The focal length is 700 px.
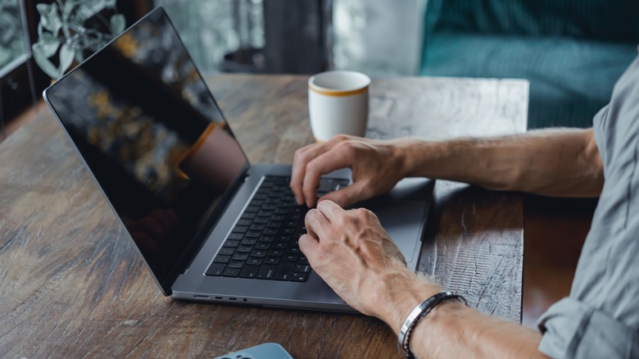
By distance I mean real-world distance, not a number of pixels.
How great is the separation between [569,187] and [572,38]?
1443 millimetres

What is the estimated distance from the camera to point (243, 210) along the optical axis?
3.41 feet

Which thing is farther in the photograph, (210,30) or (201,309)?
(210,30)

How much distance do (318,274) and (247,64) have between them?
2028 millimetres

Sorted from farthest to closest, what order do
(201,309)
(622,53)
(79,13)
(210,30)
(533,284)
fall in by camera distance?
(210,30) → (622,53) → (533,284) → (79,13) → (201,309)

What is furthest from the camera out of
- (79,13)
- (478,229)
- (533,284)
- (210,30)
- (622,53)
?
(210,30)

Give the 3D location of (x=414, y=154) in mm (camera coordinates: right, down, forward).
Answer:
(152, -40, 1113)

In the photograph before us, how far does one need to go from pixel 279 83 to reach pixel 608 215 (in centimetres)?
101

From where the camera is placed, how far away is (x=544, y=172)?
1.14 m

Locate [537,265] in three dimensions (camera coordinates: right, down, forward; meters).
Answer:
(0.60, 0.24, 1.93)

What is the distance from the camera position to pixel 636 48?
7.42ft

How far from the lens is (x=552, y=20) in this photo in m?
2.43

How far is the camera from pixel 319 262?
85 centimetres

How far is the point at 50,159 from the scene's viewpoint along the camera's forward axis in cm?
126

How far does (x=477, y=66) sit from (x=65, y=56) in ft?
4.34

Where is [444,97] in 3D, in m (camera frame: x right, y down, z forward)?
(0.26, -0.17, 1.47)

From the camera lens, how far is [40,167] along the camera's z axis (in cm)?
122

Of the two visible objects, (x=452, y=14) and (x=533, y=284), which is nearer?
(x=533, y=284)

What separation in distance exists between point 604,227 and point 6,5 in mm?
1833

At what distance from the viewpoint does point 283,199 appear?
1.07 meters

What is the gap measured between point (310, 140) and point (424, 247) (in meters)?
0.43

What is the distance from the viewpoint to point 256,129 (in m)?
1.37

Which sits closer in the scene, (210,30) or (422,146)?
(422,146)
